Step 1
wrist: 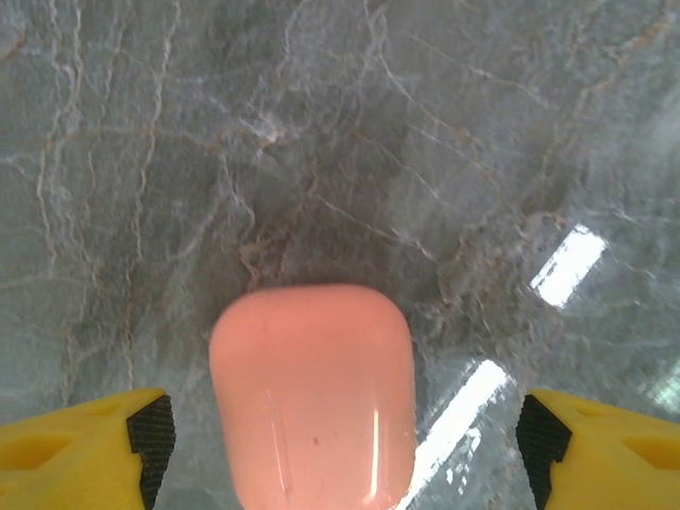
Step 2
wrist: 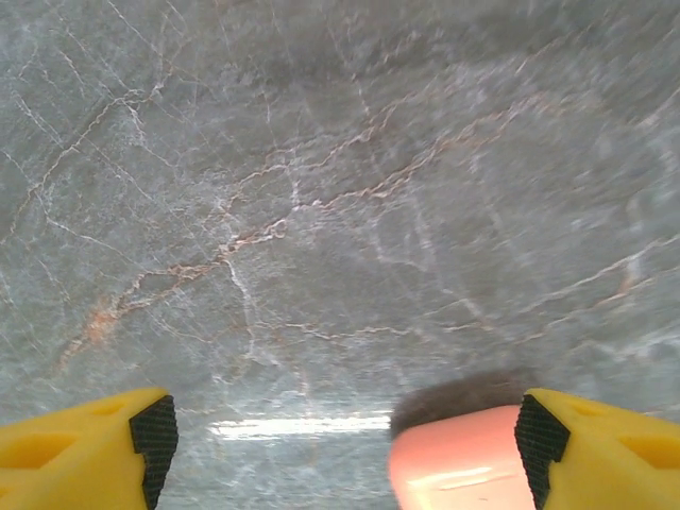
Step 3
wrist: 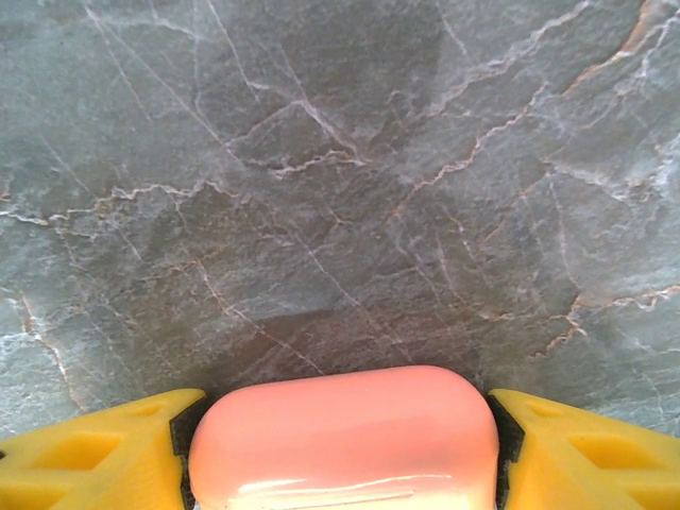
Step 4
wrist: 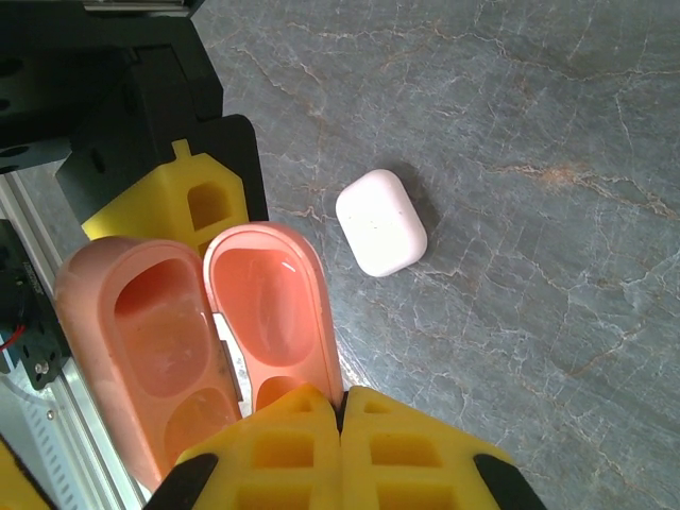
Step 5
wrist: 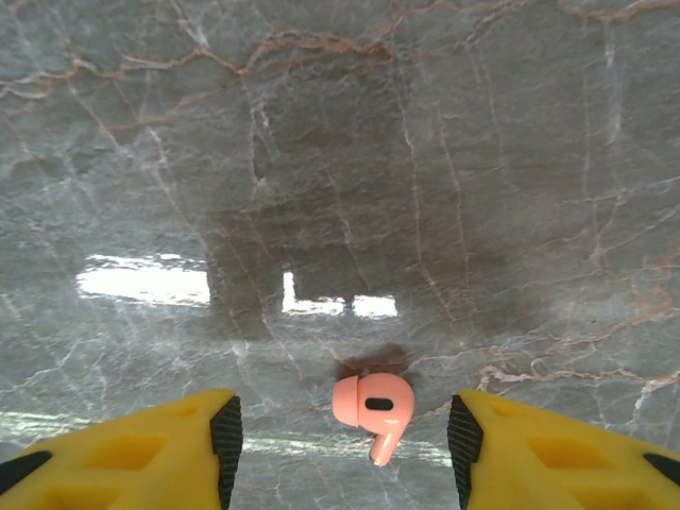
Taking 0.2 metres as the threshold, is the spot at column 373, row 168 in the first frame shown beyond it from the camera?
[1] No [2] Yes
[1]
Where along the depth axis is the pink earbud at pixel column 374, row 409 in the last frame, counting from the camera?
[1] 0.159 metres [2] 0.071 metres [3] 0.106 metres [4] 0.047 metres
[3]
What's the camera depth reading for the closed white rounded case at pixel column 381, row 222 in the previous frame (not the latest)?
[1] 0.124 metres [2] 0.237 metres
[2]
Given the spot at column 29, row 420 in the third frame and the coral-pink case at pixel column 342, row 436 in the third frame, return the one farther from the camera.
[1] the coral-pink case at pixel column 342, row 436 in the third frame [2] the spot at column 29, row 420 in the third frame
[2]
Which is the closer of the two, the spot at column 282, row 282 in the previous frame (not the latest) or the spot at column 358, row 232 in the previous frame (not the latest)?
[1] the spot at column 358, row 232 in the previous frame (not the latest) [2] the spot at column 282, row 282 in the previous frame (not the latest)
[2]
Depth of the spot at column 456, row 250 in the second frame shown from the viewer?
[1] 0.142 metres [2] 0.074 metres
[1]
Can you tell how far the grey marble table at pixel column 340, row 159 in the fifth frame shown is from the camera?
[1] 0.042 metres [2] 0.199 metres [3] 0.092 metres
[3]
